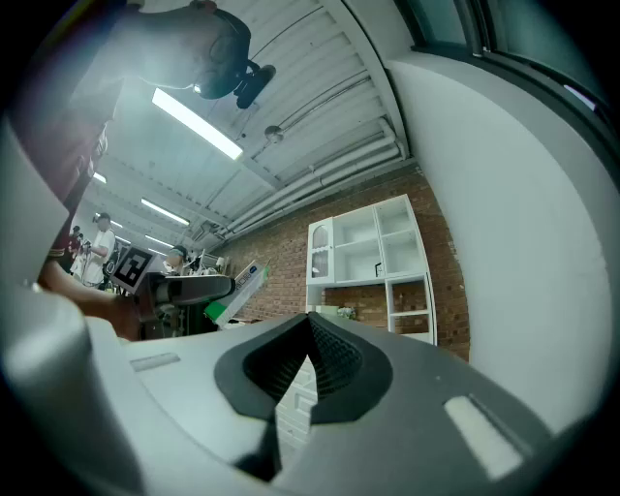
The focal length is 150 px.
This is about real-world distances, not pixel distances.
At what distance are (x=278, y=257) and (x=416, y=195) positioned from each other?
6.532 feet

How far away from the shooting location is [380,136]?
145.4 centimetres

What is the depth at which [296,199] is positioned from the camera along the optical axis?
2.158m

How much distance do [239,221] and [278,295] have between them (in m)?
1.640

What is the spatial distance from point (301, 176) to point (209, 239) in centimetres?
346.8

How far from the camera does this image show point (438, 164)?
85.0cm

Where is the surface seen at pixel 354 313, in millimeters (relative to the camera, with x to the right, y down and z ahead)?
(385, 612, 1199)

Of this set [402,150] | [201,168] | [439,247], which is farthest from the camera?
[201,168]

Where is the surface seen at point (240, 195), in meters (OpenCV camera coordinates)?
(-1.346, -0.946, 2.600)

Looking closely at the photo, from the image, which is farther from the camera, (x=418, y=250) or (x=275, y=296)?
(x=275, y=296)

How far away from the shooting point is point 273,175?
217.8cm

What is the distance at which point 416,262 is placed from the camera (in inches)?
41.82

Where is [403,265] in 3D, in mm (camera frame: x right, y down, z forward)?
(788, 184, 1117)

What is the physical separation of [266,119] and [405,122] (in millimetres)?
1550

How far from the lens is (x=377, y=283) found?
1190 millimetres

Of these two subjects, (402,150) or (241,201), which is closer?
(402,150)

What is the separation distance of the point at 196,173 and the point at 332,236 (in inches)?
101.21

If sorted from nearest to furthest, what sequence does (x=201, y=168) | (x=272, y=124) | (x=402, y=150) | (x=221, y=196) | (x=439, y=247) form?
1. (x=439, y=247)
2. (x=402, y=150)
3. (x=272, y=124)
4. (x=201, y=168)
5. (x=221, y=196)

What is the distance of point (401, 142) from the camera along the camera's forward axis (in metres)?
1.209

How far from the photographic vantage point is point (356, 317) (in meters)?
1.262

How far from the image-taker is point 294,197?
2.054 meters

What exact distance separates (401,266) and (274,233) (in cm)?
201.9

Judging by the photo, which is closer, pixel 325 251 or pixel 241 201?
pixel 325 251
